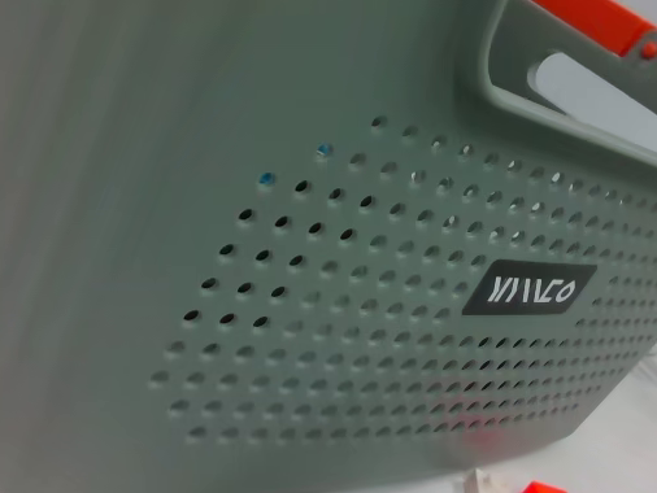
What distance separates the surface at (112, 314) from the camera? Tell me briefly.
Around 17.9 centimeters.
The surface at (410, 164) or the surface at (643, 149): which one is nearer the camera? Tell me briefly.
Looks like the surface at (410, 164).
How much distance lies between the surface at (288, 264) and the surface at (112, 314), point to point? Tell me briefly.
The distance is about 4.3 centimeters.
Looking at this photo, would you say the surface at (390, 314) is nearer to the camera than the surface at (243, 51)? (yes/no)
no
What's the depth of the surface at (288, 264) in this frame? Tell me briefly.
Around 19.4 centimeters.
